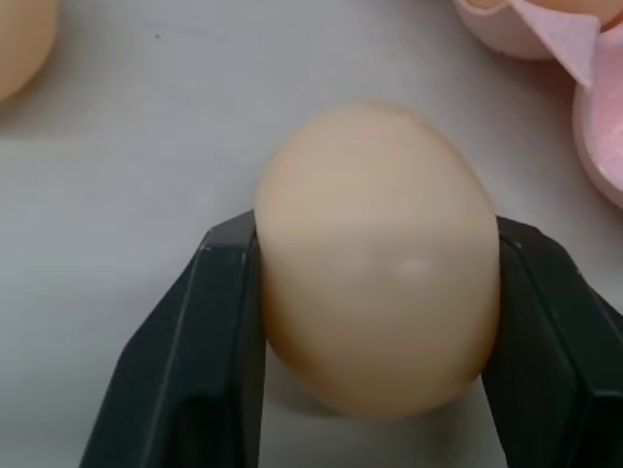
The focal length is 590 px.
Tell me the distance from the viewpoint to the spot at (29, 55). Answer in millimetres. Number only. 104
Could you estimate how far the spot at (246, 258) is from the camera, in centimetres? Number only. 7.9
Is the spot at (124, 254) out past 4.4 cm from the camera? Yep.
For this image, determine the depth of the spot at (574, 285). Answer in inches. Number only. 2.9
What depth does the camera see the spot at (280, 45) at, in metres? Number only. 0.126
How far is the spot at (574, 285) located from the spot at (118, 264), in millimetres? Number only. 69
